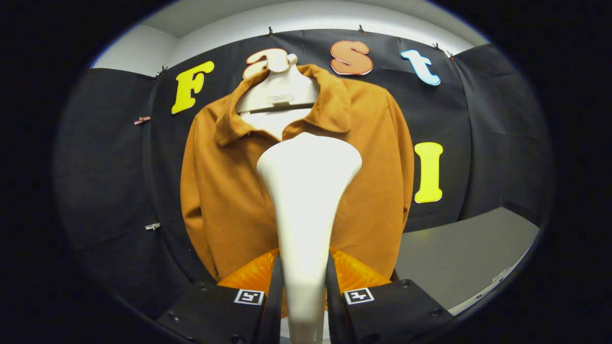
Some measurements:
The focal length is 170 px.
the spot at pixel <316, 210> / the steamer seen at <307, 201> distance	10 mm.
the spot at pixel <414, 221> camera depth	697 mm.
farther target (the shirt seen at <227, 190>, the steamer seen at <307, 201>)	The shirt.
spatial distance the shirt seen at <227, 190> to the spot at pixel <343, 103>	245 mm.
